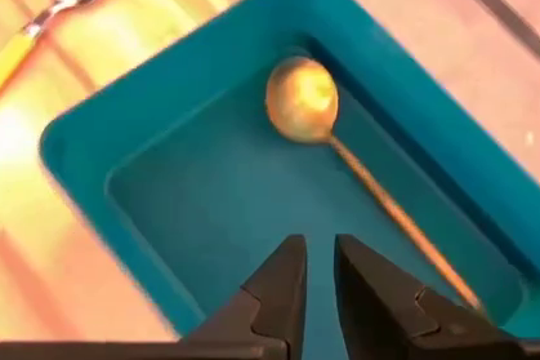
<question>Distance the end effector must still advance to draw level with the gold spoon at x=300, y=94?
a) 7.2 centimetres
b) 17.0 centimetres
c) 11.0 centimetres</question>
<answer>b</answer>
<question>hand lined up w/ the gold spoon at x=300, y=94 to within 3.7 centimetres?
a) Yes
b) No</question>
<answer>a</answer>
